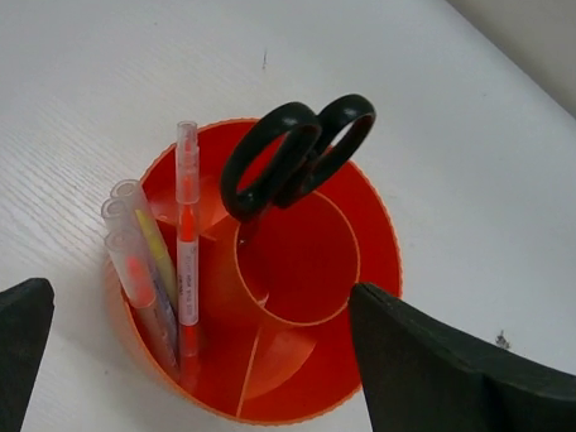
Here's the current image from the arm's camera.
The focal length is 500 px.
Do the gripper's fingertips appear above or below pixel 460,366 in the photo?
above
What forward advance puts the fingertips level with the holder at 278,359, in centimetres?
approx. 5.2 cm
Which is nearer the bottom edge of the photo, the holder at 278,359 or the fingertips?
the holder at 278,359
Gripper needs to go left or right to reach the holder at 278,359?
right
